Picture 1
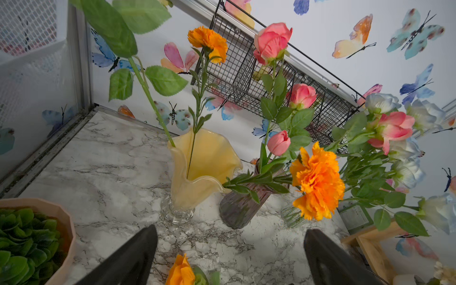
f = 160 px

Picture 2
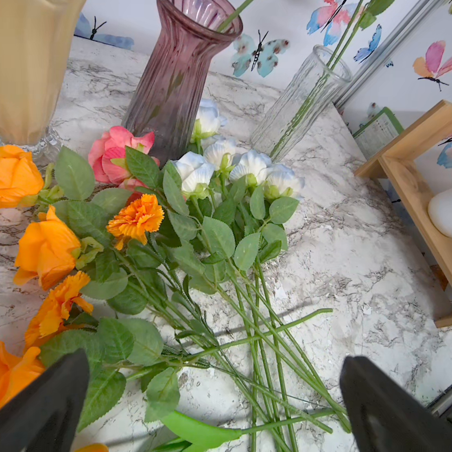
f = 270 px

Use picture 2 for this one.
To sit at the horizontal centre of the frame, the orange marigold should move right.
